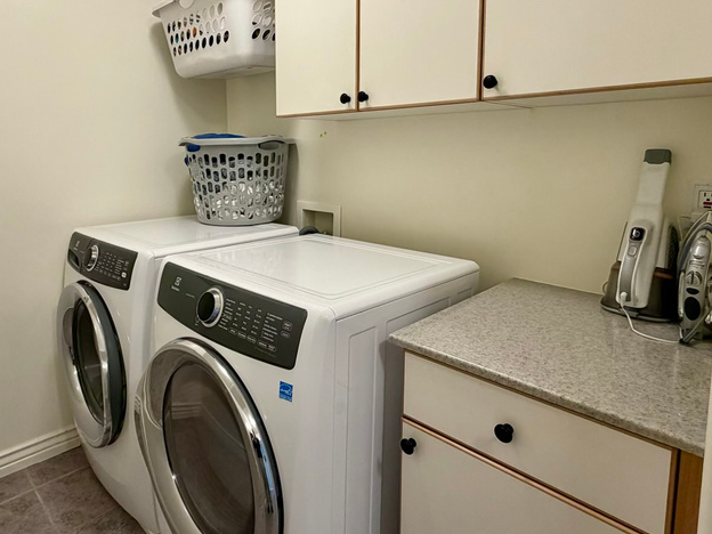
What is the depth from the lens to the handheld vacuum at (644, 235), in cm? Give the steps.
Edge pixels: (647, 149), (638, 319)
Physical size across the line of sight ~ 39.7 cm
Size in pixels = sqrt((647 - 638)**2 + (319 - 149)**2) = 170 px
Focal length ~ 470 px
Distance from the camera = focal length * physical size / size in pixels = 470 * 39.7 / 170 = 109.8 cm
